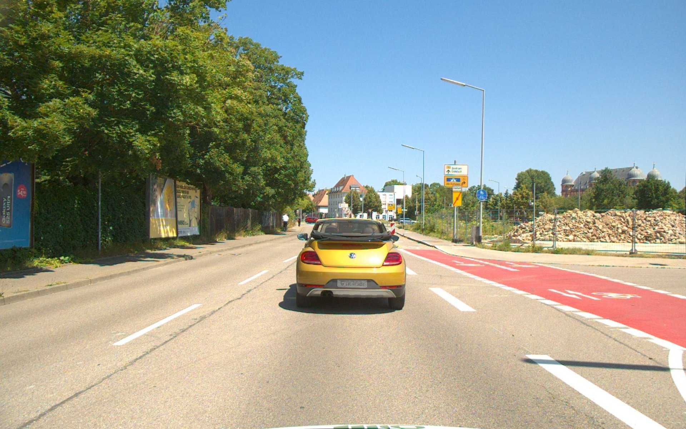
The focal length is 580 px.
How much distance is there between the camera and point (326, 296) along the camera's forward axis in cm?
842

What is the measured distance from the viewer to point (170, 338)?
24.1ft

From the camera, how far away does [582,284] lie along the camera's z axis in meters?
14.3

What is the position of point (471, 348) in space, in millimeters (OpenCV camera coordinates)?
(1476, 1568, 6923)

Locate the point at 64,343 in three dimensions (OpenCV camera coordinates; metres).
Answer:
(-3.51, 1.56, 7.12)

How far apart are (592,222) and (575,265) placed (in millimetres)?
24159

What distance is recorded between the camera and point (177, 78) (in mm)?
15865

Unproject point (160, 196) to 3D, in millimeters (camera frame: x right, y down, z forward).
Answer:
(-8171, -604, 25101)

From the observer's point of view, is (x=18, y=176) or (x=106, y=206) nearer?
(x=18, y=176)

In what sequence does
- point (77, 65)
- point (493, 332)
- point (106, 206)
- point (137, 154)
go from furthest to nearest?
point (106, 206)
point (137, 154)
point (77, 65)
point (493, 332)

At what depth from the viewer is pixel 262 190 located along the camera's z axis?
41067 millimetres

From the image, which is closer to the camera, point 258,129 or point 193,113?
point 193,113

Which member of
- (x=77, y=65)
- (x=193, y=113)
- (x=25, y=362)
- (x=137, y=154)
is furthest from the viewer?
(x=193, y=113)

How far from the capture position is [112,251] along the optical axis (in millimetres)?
18965

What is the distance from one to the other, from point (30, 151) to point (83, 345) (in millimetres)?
6642

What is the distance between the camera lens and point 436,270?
57.3 ft

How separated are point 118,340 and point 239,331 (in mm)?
1535

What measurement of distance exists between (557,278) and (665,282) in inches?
102

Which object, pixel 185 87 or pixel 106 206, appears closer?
pixel 185 87

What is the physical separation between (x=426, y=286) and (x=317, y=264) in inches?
204

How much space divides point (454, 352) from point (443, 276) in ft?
29.6

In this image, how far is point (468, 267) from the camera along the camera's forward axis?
19.1 meters

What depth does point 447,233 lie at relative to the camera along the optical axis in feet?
151
